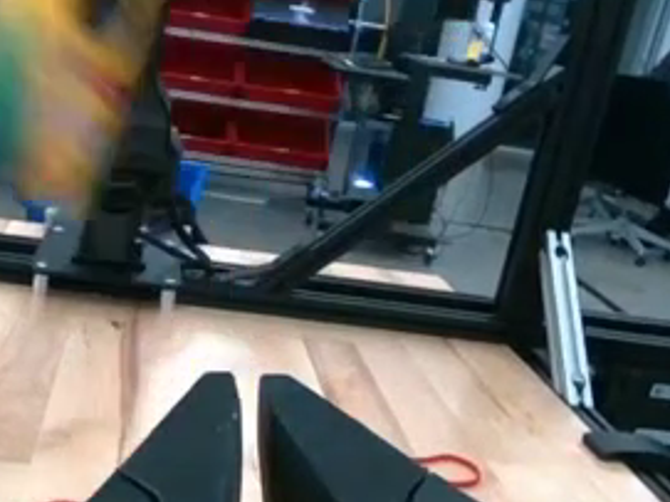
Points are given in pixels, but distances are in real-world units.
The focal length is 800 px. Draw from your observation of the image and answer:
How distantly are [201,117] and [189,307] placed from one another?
314.4 centimetres

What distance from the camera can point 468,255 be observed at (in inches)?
143.15

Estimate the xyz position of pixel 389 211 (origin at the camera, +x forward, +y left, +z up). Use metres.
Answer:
(0.694, -0.042, 0.033)

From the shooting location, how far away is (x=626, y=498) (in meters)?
0.521

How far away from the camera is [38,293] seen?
62.9cm

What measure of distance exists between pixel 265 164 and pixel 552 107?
10.333ft

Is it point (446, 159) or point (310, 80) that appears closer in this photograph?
point (446, 159)

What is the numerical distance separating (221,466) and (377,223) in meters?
0.623

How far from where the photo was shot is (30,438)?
425 millimetres

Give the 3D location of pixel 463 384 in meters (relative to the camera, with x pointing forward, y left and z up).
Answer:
(0.636, -0.094, -0.102)

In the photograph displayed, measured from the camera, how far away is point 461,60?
3.854m

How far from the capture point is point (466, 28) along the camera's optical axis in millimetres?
3859

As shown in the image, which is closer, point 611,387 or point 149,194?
point 149,194

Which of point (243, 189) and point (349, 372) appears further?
point (243, 189)

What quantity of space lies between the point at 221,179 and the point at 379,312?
10.450 feet

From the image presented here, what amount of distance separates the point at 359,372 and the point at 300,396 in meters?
0.523

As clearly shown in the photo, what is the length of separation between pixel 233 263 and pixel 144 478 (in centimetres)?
66.0

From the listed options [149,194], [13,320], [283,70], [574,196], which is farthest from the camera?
[283,70]

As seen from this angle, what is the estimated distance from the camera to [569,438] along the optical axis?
1.922 feet

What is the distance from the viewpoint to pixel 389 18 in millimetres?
3891

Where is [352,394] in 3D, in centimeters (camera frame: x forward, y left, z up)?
(57.8, -1.0, -10.2)

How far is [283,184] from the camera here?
385.8 centimetres

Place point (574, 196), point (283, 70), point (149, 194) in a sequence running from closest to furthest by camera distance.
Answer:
point (149, 194) < point (574, 196) < point (283, 70)
